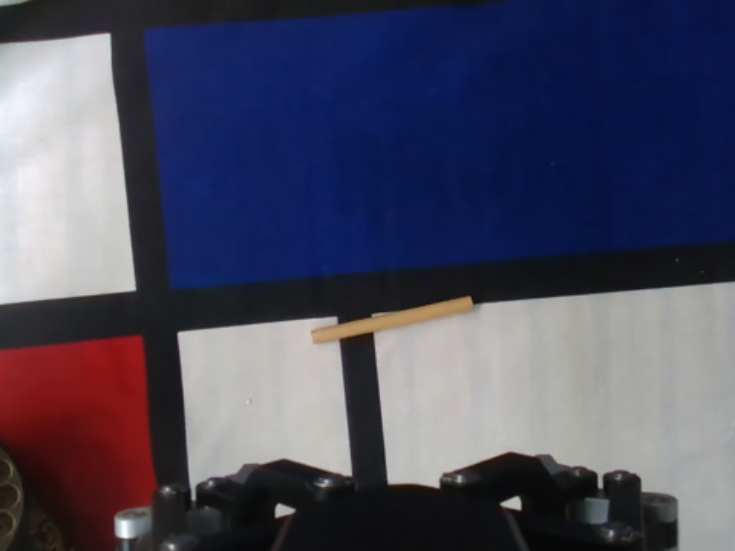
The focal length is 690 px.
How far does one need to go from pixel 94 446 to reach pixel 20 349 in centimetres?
7.3

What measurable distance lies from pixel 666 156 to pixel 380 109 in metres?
0.18

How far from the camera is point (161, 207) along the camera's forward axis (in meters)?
0.43

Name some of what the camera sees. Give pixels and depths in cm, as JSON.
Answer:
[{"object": "small stick", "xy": [392, 320], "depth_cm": 42.3}]

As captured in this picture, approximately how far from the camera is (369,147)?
0.43m

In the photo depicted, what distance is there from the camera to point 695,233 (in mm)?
418

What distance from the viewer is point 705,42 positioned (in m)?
0.42

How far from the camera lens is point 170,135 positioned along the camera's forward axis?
43.1cm

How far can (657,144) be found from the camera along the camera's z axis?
16.49 inches

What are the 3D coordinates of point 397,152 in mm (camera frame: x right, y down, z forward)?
(19, -76, 426)

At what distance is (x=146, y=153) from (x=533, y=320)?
10.18 inches

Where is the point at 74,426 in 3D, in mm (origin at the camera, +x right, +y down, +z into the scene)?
(-177, 91, 434)

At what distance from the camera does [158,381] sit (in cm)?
43.2

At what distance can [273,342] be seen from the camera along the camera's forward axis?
430 millimetres

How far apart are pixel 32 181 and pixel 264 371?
0.594ft
